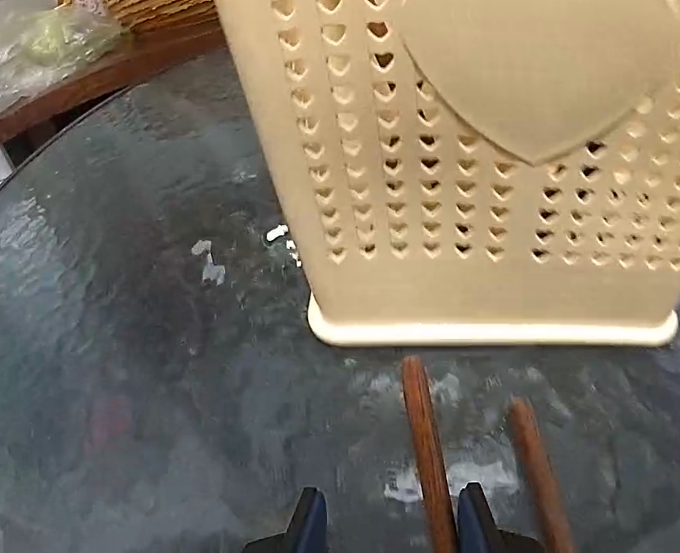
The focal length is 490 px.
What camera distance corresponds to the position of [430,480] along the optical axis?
0.408ft

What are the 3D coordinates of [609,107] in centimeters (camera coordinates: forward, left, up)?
(9.1, -5.7, 4.0)

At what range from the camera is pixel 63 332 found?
0.655 ft

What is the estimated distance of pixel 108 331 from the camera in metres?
0.194

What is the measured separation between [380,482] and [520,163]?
3.70 inches

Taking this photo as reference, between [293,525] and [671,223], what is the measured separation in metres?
0.127

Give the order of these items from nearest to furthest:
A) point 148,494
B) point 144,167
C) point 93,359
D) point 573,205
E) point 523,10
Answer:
1. point 523,10
2. point 573,205
3. point 148,494
4. point 93,359
5. point 144,167

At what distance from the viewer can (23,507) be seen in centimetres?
13.8

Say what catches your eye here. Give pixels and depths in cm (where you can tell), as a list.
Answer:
- round glass bench (80, 396)
- holder (507, 103): 9.6 cm

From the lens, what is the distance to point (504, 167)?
4.36 inches

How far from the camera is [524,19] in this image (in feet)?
0.266

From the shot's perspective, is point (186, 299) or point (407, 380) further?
point (186, 299)

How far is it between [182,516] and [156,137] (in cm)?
28.5

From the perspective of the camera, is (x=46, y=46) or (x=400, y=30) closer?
(x=400, y=30)

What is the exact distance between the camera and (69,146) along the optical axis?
0.373 m

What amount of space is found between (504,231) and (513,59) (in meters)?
0.051

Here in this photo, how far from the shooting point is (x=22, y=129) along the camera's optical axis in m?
0.579

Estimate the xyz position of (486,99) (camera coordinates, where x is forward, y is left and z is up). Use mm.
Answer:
(96, -30, 39)
